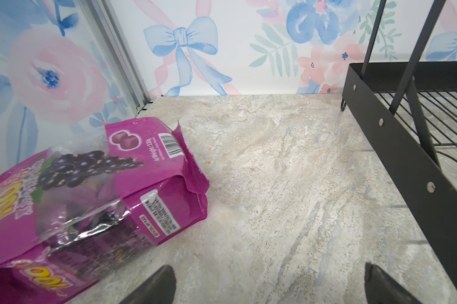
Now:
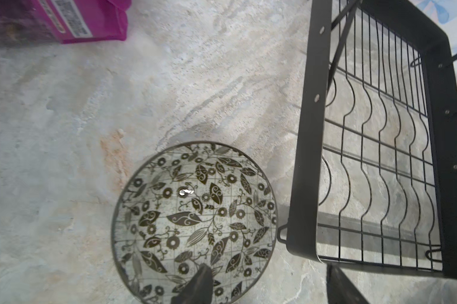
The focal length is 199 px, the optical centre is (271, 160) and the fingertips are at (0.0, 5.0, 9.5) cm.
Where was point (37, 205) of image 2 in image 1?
out of view
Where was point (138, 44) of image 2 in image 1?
[217, 215]
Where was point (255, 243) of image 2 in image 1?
out of view
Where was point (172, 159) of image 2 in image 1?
out of view
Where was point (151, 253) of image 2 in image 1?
out of view
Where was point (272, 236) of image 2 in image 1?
out of view
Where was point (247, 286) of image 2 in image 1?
out of view
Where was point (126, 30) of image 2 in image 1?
[206, 209]
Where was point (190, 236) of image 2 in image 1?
out of view
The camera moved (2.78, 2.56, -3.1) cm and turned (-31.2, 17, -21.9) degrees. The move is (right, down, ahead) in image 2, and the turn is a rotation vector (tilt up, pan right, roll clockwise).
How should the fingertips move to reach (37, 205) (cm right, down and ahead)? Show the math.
Same point in image 1: out of view, so can't triangulate
Depth by eye ≈ 15.4 cm
Right of the camera ≈ -18.2 cm
Down from the camera ≈ 3.2 cm
Offset = (right, down, depth) - fingertips = (-18.2, 3.2, 15.4) - (0.0, 5.0, 9.5) = (-18.2, -1.8, 5.9) cm
Between the fingers? no
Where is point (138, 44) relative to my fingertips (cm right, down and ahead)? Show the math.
Same point in image 1: (217, 215)
Lens distortion: small, but non-square pixels can throw off triangulation
Depth by eye ≈ 20.9 cm
Right of the camera ≈ -13.9 cm
Down from the camera ≈ -11.5 cm
Offset = (right, down, depth) - fingertips = (-13.9, -11.5, 20.9) - (0.0, 5.0, 9.5) = (-13.9, -16.5, 11.4) cm
Between the fingers? no
